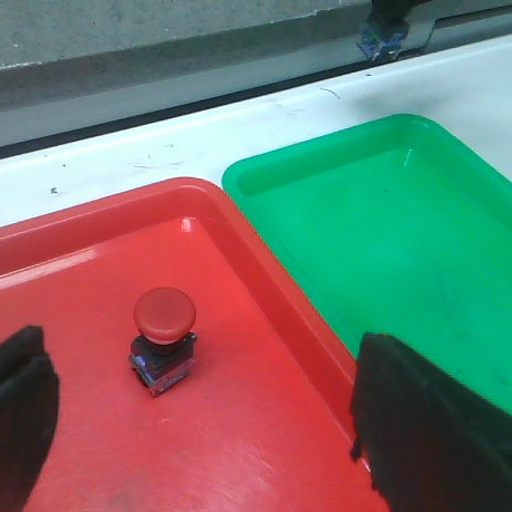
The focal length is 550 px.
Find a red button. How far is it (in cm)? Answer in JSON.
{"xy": [163, 312], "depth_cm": 33.2}
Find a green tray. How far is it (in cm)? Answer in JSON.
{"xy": [404, 237], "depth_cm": 50.3}
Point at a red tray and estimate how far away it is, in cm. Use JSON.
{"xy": [238, 451], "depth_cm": 35.5}
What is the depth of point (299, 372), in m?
0.397
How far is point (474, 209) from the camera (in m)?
0.538
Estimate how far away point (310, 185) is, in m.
0.540
